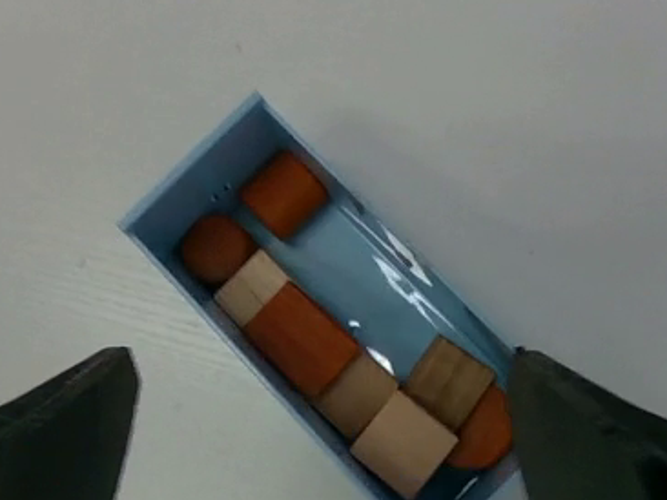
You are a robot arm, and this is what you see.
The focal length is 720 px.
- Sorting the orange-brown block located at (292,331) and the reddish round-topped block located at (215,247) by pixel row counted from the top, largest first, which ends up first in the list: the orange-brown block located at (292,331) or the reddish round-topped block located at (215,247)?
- The orange-brown block
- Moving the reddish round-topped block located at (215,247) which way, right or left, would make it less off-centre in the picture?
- Right
